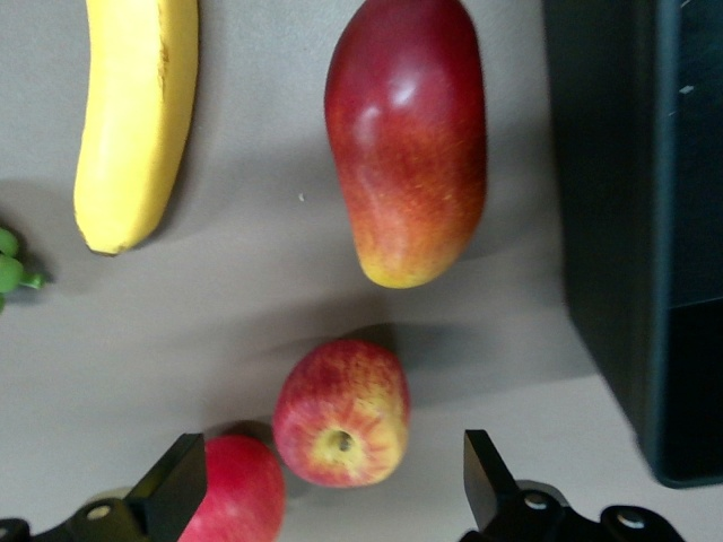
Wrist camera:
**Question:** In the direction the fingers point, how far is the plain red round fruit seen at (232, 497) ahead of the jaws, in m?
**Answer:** 0.068 m

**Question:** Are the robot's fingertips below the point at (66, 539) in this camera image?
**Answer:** no

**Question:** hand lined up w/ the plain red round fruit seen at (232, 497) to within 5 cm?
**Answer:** no

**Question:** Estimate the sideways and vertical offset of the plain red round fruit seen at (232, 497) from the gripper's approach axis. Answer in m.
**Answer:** left: 0.063 m; down: 0.065 m

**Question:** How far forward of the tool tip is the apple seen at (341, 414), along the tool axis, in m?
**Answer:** 0.036 m

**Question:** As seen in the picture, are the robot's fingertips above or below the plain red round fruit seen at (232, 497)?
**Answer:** above

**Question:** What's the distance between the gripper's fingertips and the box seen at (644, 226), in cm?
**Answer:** 12.6 cm

